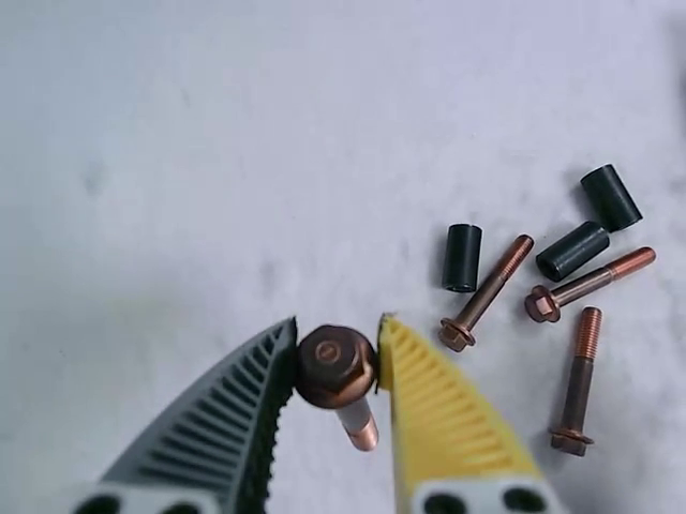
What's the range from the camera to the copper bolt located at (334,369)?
The camera sees the copper bolt located at (334,369) at a depth of 11.2 centimetres.
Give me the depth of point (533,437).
The estimated depth of point (533,437) from the camera is 24.4 centimetres.
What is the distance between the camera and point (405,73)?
The estimated depth of point (405,73) from the camera is 29.3 centimetres.
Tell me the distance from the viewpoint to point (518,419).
In camera coordinates, point (518,419) has a depth of 24.6 centimetres.
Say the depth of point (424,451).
In this image, the depth of point (424,451) is roughly 8.0 centimetres.
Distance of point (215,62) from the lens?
From the lens, point (215,62) is about 30.2 centimetres away.
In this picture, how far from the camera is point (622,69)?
The range from the camera to point (622,69) is 28.7 centimetres.
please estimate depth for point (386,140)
Judging by eye, point (386,140) is 28.4 centimetres from the camera.
